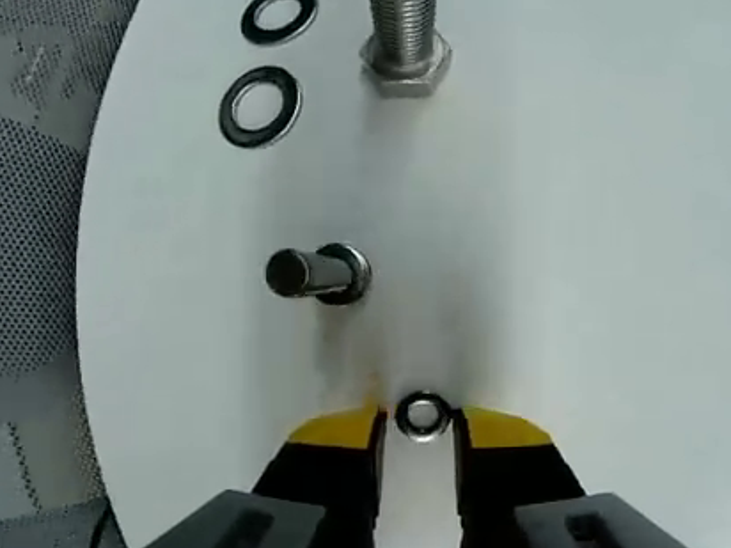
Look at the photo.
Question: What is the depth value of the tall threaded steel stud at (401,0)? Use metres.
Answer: roughly 0.077 metres

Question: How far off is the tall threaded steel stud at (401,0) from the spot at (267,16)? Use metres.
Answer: roughly 0.088 metres

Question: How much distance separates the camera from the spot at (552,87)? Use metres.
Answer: roughly 0.118 metres

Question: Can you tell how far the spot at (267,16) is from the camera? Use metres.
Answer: roughly 0.133 metres

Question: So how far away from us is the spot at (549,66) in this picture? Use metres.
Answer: roughly 0.118 metres

